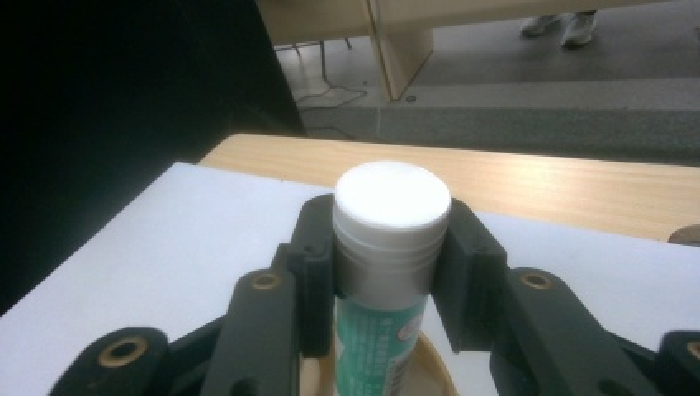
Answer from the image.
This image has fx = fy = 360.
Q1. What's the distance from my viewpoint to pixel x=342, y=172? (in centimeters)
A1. That's 40.3 cm.

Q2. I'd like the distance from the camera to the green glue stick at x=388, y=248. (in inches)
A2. 3.1 in or so.

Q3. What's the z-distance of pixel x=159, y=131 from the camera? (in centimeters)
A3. 101.3 cm from the camera.

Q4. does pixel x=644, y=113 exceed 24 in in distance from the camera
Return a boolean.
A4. True

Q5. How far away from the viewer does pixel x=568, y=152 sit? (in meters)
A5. 1.215 m from the camera.

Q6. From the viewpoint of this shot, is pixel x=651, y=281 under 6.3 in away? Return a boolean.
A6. False

